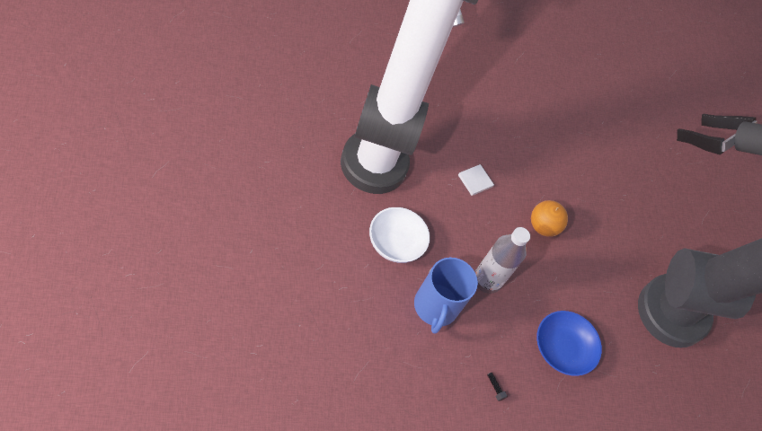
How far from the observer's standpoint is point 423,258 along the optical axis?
1.660 meters

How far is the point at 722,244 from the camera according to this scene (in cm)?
182.9

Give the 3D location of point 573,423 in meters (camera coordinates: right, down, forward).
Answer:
(0.344, 0.371, 1.563)

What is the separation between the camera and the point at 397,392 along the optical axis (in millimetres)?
1520

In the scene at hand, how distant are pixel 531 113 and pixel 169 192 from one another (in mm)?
786

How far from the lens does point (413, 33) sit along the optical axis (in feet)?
4.552

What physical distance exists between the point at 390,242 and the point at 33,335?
643 mm

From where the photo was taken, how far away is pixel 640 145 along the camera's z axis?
1911 mm

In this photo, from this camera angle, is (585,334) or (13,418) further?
(585,334)

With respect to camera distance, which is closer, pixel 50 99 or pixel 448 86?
pixel 50 99

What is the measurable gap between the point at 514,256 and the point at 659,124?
0.634 meters

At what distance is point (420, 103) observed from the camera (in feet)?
5.039

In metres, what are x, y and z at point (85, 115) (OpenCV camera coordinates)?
(-0.557, -0.189, 1.652)

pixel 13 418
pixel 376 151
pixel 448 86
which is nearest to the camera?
pixel 13 418

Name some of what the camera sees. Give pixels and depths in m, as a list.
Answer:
- tile (475,180): 1.762 m
- bolt (497,388): 1.550 m

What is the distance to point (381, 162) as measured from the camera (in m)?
1.656

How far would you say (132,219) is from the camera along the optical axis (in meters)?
1.570

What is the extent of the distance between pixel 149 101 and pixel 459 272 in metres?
0.684
